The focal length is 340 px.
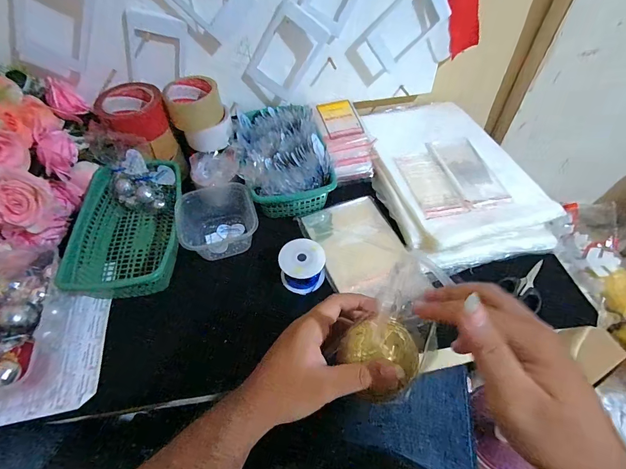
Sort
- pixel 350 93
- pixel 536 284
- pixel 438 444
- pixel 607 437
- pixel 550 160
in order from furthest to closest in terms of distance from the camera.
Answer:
pixel 550 160 → pixel 350 93 → pixel 536 284 → pixel 438 444 → pixel 607 437

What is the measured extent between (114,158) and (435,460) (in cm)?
66.2

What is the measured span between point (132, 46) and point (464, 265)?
649 millimetres

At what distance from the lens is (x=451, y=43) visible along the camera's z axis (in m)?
0.670

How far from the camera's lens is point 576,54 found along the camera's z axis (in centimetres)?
70.7

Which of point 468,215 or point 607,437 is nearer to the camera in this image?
point 607,437

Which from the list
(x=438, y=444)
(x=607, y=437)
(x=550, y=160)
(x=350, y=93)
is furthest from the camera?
(x=550, y=160)

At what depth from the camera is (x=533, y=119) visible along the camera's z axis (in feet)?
2.674

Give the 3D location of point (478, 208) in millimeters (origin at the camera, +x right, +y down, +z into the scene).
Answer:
(270, -42, 553)

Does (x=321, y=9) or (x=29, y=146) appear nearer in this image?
(x=29, y=146)

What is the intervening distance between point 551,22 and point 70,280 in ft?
3.170

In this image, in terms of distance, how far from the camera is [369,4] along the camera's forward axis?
0.586 m

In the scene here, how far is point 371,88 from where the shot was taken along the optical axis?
2.330 feet

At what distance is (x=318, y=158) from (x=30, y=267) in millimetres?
481

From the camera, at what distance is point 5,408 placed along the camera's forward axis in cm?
41.8

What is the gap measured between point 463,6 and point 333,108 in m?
0.291

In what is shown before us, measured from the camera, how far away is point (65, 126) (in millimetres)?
578

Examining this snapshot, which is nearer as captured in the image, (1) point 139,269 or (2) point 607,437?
(2) point 607,437

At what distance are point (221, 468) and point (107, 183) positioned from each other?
499mm

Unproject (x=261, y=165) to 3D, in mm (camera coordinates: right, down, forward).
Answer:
(-85, -112, 556)

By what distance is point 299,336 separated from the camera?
0.955 feet

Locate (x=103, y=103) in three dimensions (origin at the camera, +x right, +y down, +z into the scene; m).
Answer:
(-0.342, -0.214, 0.557)

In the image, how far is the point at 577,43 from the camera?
0.689m
